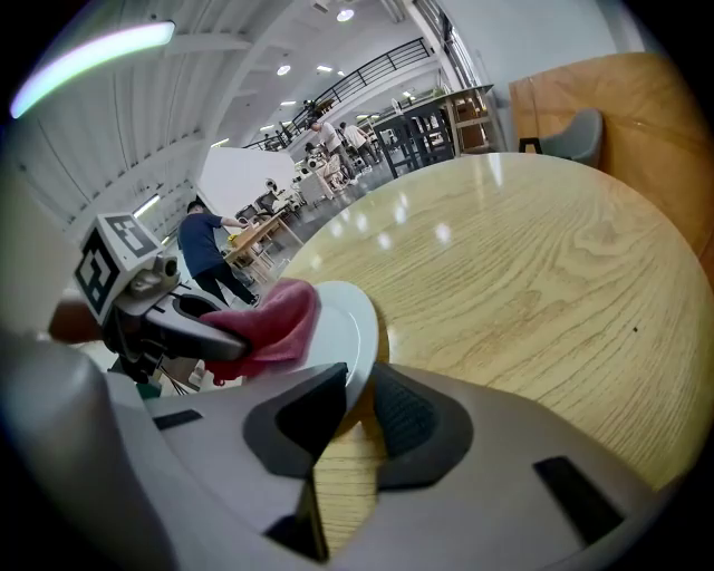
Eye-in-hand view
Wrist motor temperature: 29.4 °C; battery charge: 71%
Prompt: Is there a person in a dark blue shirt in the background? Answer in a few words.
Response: Yes, there is.

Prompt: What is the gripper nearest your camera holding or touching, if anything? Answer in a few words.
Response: The edge of a white plate.

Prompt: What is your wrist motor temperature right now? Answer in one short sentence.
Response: My wrist motor temperature is 29.4 °C.

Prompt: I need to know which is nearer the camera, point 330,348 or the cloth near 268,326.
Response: Of point 330,348 and the cloth near 268,326, the shallower in depth is point 330,348.

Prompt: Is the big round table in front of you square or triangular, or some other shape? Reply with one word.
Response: Round

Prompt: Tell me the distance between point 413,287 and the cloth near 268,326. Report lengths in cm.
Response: As the crow flies, point 413,287 to the cloth near 268,326 is 15.4 cm.

